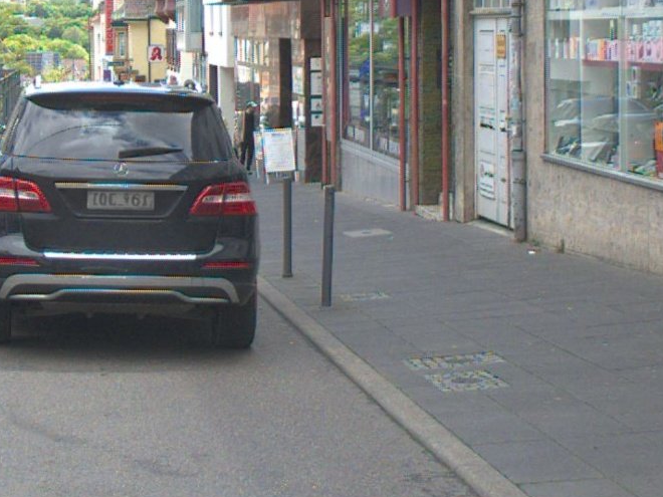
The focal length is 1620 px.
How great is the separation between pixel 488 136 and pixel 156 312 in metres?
9.85

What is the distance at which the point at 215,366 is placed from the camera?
10.2 m

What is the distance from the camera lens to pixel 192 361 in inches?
408

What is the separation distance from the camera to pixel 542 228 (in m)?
17.1

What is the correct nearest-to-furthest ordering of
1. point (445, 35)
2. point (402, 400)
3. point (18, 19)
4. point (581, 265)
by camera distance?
point (402, 400)
point (581, 265)
point (445, 35)
point (18, 19)

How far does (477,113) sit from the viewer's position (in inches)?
784

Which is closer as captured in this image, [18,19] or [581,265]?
[581,265]

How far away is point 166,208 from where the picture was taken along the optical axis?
1017cm

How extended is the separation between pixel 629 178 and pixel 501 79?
460 centimetres

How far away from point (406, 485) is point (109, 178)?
3647 mm

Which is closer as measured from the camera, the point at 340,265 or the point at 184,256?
the point at 184,256

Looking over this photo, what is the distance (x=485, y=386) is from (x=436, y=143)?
13080 millimetres

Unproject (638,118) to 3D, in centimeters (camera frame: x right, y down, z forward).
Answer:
(265, -108, 1453)

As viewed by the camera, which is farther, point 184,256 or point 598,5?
point 598,5

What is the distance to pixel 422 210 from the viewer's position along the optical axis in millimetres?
22325

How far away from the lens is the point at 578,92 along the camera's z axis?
16741 millimetres

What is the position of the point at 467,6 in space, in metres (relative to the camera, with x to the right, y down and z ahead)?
(1.64, -2.78, 19.78)

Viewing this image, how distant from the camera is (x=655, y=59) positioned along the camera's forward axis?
1394 centimetres

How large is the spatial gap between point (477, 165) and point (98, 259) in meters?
10.7

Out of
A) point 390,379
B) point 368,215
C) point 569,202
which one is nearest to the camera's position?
point 390,379

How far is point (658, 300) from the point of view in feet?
39.4

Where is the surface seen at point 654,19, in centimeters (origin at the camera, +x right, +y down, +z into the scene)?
(278, -190, 1444)

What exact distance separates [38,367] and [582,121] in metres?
7.91
